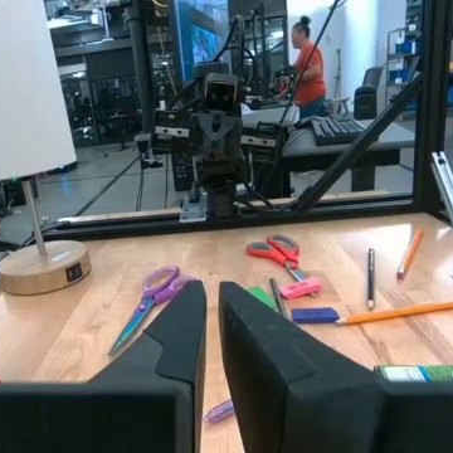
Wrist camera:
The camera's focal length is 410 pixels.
Quick one: lateral offset from the jaws to the pink eraser near (300, 288)? I need it in cm. Roughly is fine.
=> right by 14 centimetres
In the wrist camera image, what side-to-side and up-down translation aligns the tool tip with the blue eraser near (305, 315)? I need it in cm. Roughly is fine.
=> right by 13 centimetres, down by 18 centimetres
Relative to the claw's center line in the wrist camera, how far up or down is the dark pencil near (369, 302)? I need it in cm. Roughly is fine.
=> down by 17 centimetres
Does the dark pencil near (369, 302) lie left or right of the jaws?
=> right
Work out how far the gripper fingertips are from the purple-teal scissors near (162, 285). I need it in cm. Roughly is fine.
=> approx. 44 centimetres
